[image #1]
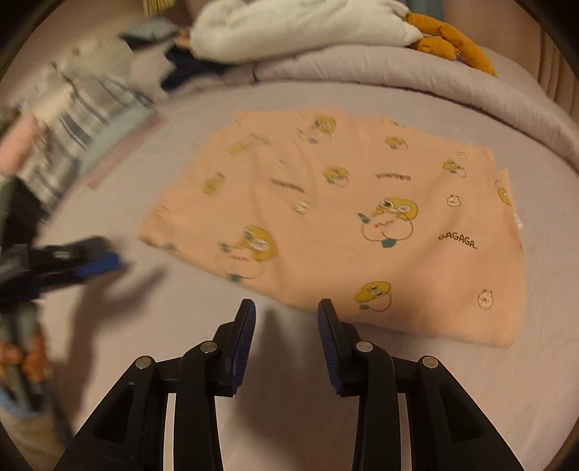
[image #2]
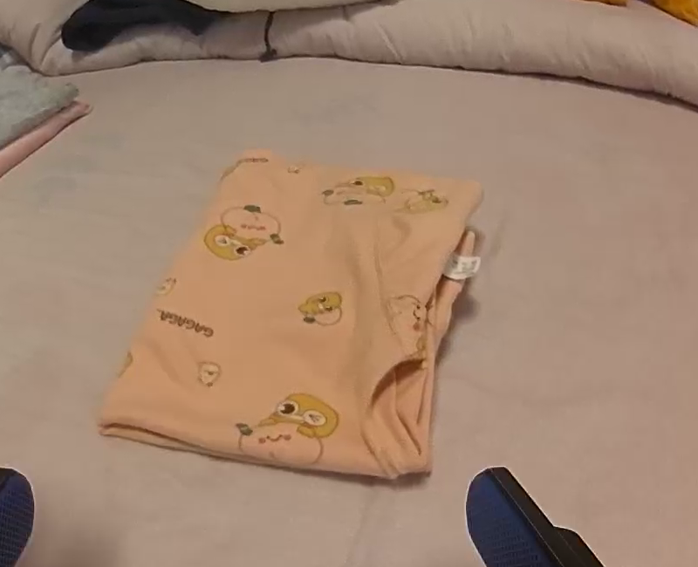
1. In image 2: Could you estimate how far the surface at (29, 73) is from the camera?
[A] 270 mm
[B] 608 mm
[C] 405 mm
[B] 608 mm
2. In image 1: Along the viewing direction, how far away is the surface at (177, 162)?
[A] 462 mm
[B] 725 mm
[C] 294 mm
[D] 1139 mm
[C] 294 mm
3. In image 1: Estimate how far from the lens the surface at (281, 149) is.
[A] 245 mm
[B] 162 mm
[A] 245 mm
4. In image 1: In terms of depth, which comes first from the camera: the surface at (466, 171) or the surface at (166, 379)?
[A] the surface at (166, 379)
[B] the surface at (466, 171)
[A] the surface at (166, 379)
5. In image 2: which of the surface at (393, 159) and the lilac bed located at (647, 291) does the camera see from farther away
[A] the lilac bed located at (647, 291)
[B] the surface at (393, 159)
[B] the surface at (393, 159)
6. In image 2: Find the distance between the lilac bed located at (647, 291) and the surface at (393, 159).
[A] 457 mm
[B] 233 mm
[B] 233 mm
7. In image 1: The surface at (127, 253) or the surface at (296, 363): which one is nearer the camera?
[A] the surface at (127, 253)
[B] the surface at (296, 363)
[B] the surface at (296, 363)
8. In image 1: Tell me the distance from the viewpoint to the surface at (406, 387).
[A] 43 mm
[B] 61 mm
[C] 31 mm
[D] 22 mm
[B] 61 mm
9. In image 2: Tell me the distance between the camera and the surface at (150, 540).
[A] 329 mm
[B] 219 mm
[B] 219 mm
